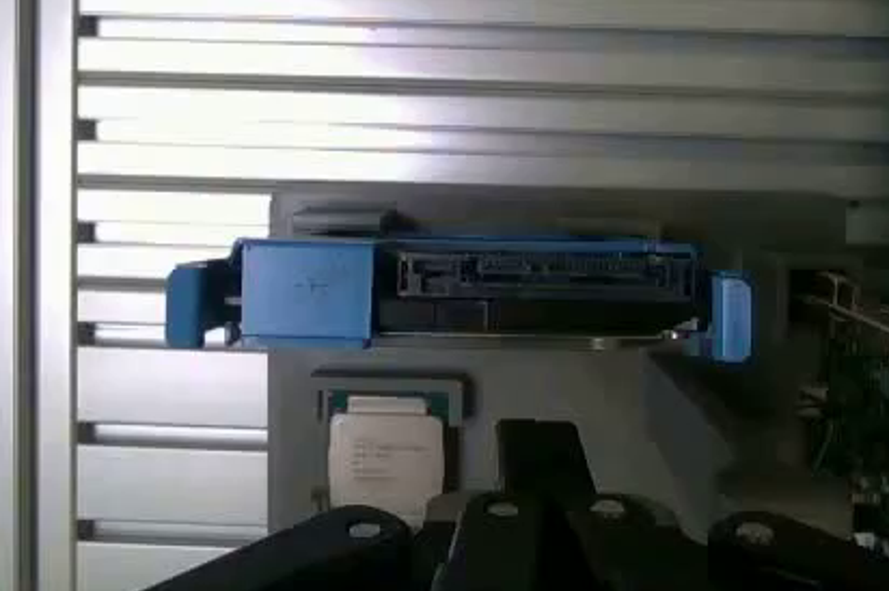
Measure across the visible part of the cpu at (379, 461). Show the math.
Real span ≈ 4.3 cm
Edge pixels: (329, 461), (445, 461)
Apparent span = 445 - 329 = 116 px
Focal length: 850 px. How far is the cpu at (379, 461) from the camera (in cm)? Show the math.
Distance from the camera = focal length * real span / apparent span = 850 * 4.3 / 116 = 31.5 cm
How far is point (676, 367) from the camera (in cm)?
30.5
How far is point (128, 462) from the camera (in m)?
0.33
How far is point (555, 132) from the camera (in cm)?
32.3
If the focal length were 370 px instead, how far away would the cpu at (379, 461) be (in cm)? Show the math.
Distance from the camera = focal length * real span / apparent span = 370 * 4.3 / 116 = 13.7 cm
